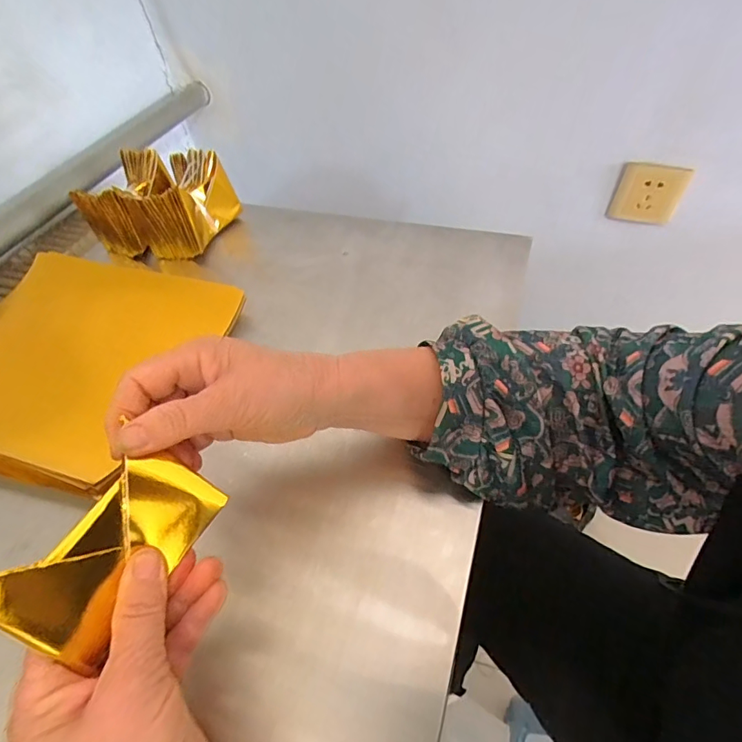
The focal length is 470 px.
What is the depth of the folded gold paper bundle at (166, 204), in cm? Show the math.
Opposite edges: (73, 203), (240, 203)
Real size ≈ 19.0 cm
Size in the image = 240 - 73 = 167 px
Depth = focal length * real size / size in the image = 470 * 19.0 / 167 = 53.5 cm
